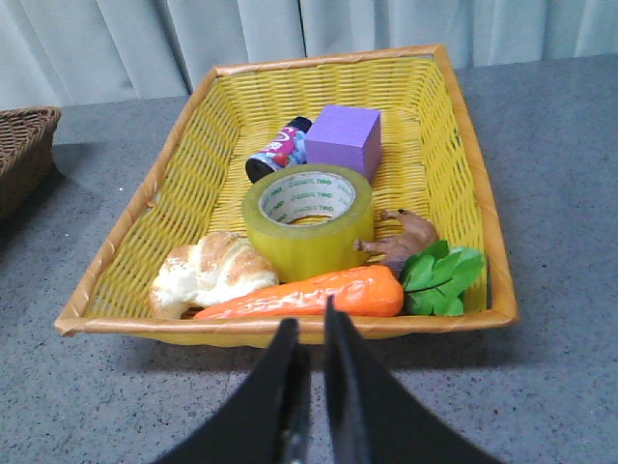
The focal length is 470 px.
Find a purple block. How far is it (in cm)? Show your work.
Position in the image: (344, 137)
Edge pixels: (311, 127), (381, 148)
Span in pixels = √((381 − 311)² + (148 − 127)²) = 73 px
True span ≈ 7.5 cm
Distance from the camera = focal length × true span ÷ span in pixels = 470 × 7.5 ÷ 73 = 48.3 cm
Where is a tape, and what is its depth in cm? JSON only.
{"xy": [296, 195], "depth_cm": 44.2}
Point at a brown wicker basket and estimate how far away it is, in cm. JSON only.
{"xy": [17, 179], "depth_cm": 52.4}
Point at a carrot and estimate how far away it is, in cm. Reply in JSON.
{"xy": [365, 290], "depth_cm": 30.0}
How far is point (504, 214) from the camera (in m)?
0.433
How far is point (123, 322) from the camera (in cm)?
29.9
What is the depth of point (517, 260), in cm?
38.7
